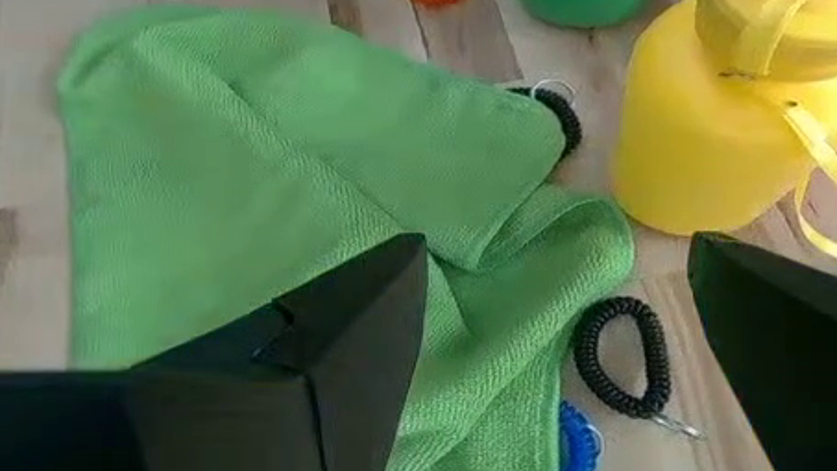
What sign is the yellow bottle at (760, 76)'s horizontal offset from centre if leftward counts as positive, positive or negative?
negative
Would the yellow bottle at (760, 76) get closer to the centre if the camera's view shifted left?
no
